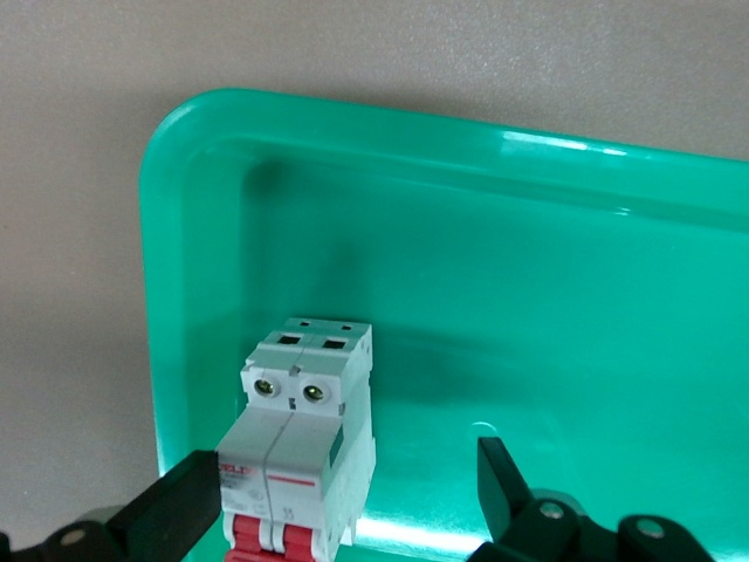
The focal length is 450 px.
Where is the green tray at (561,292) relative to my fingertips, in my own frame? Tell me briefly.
8.1 centimetres to the right, 5.5 centimetres up and 1.4 centimetres forward in the hand's frame.
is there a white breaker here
Yes
